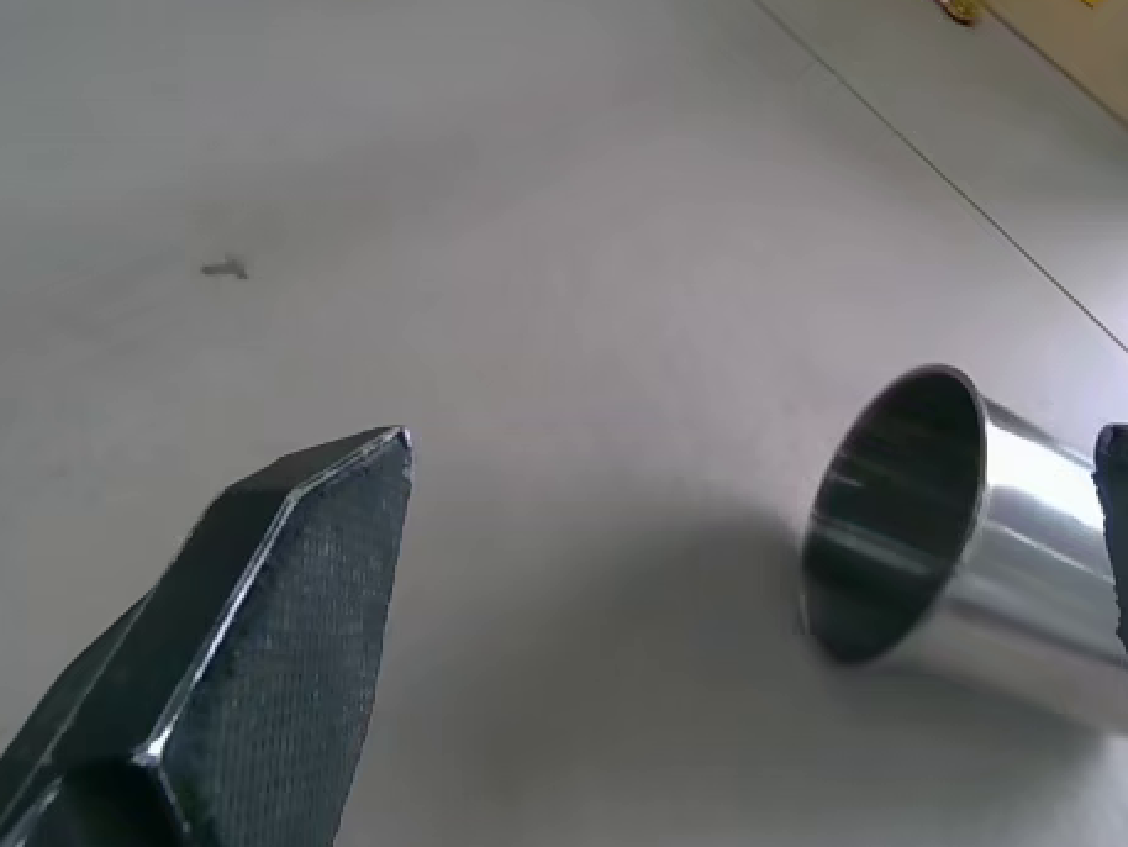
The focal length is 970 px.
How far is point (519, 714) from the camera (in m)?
0.163
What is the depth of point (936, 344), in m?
0.258
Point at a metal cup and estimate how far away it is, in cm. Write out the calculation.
Position in the image: (966, 551)
Opposite edges: (961, 679), (1026, 423)
Span in pixels = √((1026 - 961)² + (679 - 423)²) = 264 px
Actual span ≈ 4.7 cm
Distance = focal length × actual span / span in pixels = 970 × 4.7 / 264 = 17.3 cm
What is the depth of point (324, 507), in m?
0.079
